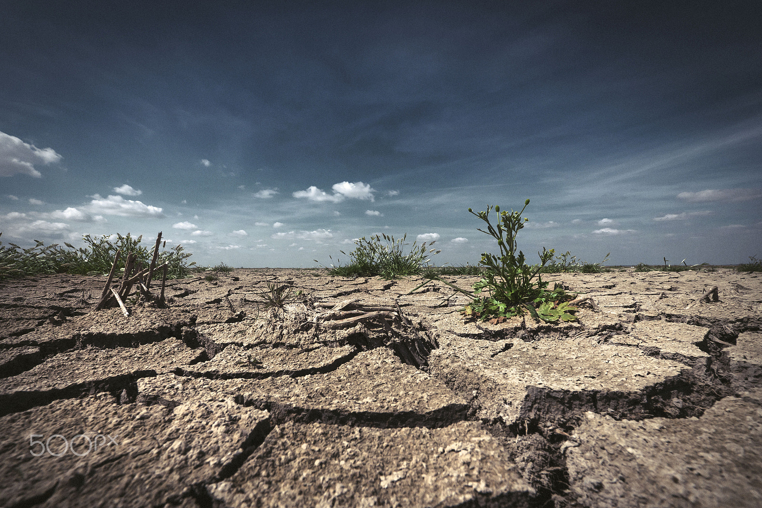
Do you know how wide the broken wooden stick near (356, 320) is?
Answer:
0.012 m.
Depth estimate for the broken wooden stick near (356, 320), please.
Answer:
0.712 m.
